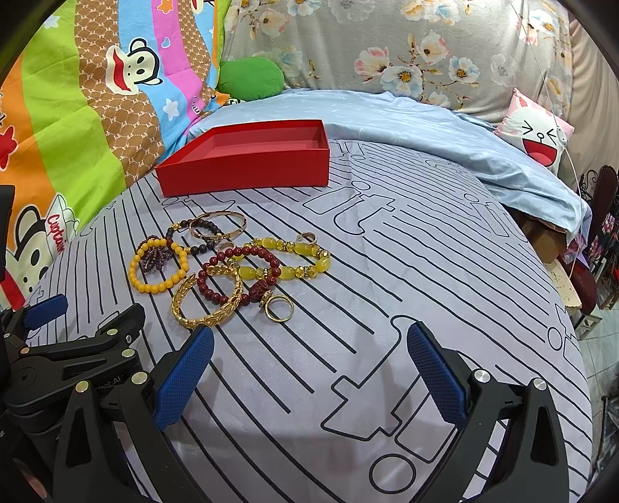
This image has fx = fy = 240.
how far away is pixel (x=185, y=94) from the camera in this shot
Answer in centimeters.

48.4 centimeters.

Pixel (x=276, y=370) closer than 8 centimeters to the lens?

No.

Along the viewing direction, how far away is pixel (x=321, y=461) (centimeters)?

10.5 centimeters.

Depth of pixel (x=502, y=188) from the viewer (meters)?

0.437 meters.

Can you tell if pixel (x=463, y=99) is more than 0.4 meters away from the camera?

Yes.

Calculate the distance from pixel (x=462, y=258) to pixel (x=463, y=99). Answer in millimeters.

1190 millimeters.

